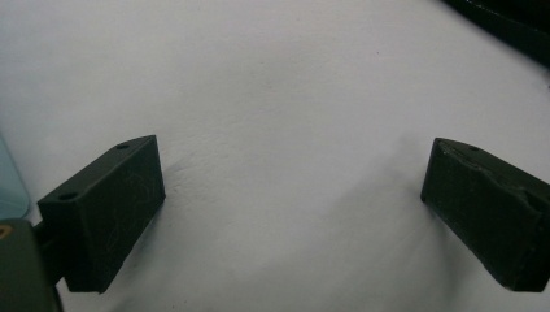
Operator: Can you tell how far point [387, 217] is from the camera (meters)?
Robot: 0.097 meters
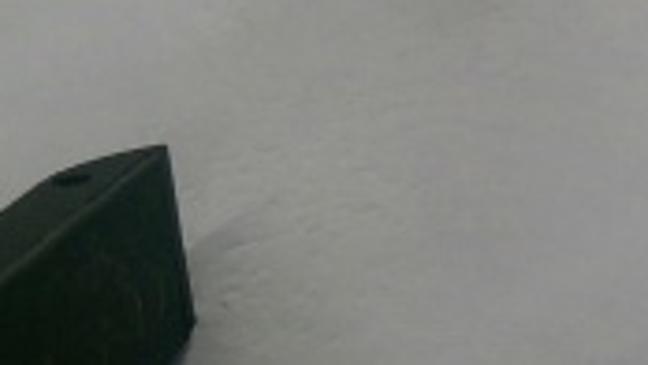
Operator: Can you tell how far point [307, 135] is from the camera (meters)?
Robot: 0.112 meters
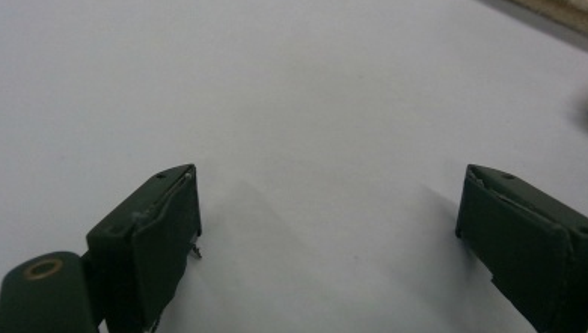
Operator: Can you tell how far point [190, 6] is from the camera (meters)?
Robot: 0.157 meters
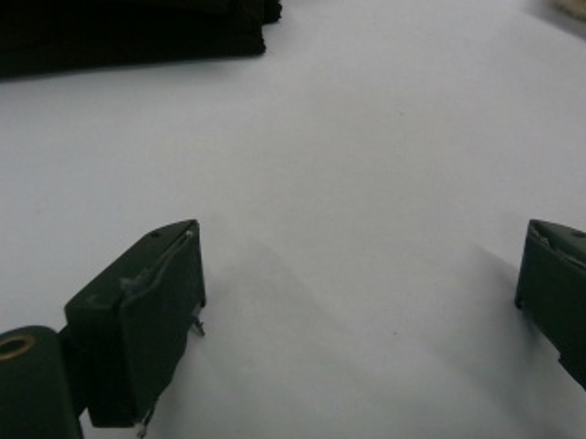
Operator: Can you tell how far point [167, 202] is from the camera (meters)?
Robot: 0.121 meters
